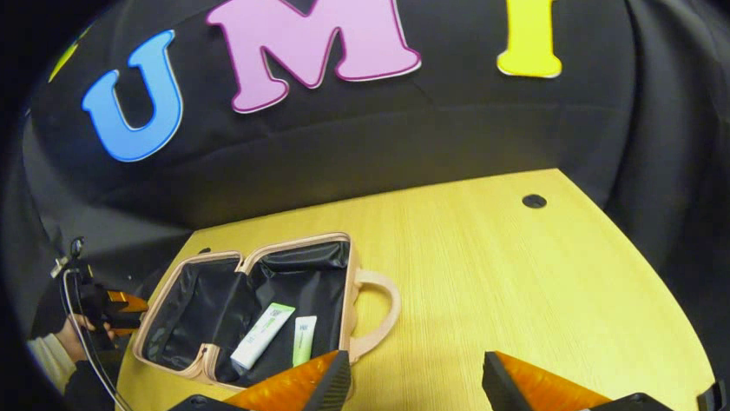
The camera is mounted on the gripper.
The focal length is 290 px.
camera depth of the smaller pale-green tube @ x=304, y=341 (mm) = 366
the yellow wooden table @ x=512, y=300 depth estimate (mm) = 350
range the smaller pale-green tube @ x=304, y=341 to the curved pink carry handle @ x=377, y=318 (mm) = 120
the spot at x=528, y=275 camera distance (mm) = 379
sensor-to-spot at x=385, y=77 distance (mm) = 466
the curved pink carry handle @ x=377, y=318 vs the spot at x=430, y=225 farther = spot at x=430, y=225
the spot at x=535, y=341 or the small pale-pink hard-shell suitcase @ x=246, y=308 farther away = small pale-pink hard-shell suitcase @ x=246, y=308
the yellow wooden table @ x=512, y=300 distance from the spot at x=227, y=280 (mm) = 498
